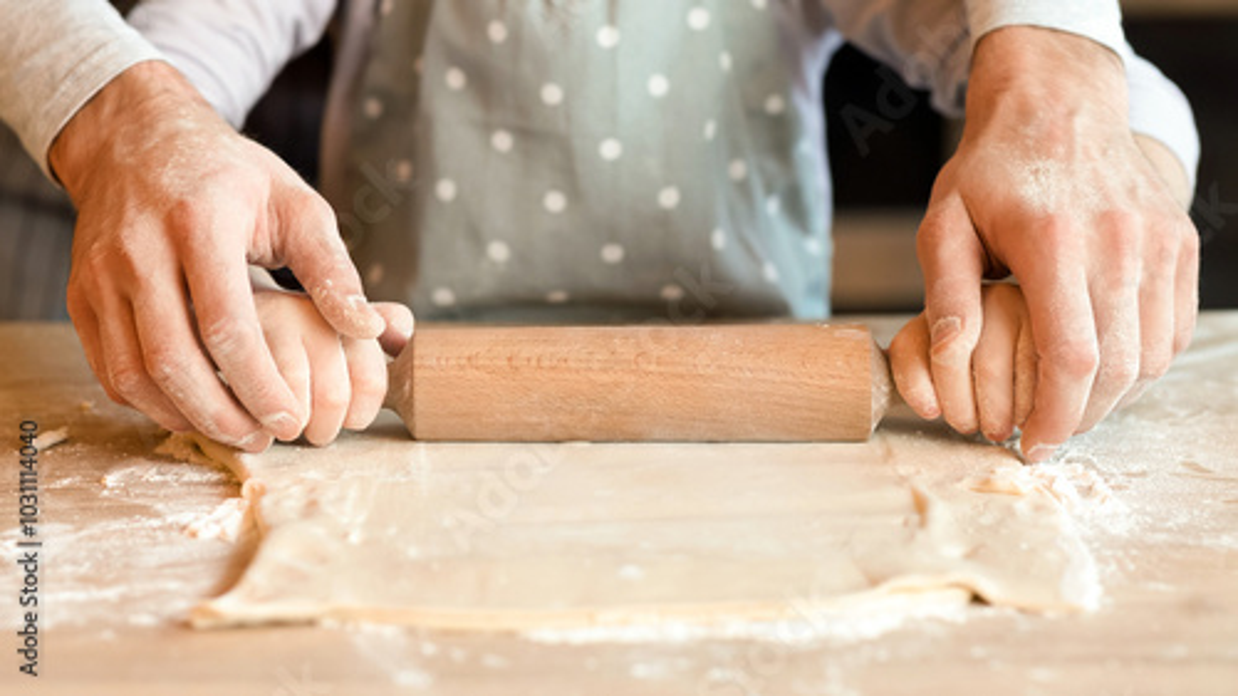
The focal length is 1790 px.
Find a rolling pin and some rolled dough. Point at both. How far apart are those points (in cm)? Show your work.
Rolling pin: at (640, 385), depth ≈ 78.8 cm
Rolled dough: at (642, 536), depth ≈ 68.2 cm
Offset in the image plane ≈ 5.5 cm
Depth offset = 78.8 − 68.2 = 10.6 cm
Total distance = √(offset in the image plane² + depth offset²) = √(5.5² + 10.6²) = 11.9 cm
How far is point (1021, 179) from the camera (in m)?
0.773
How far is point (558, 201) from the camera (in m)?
1.040
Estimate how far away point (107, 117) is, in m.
0.831
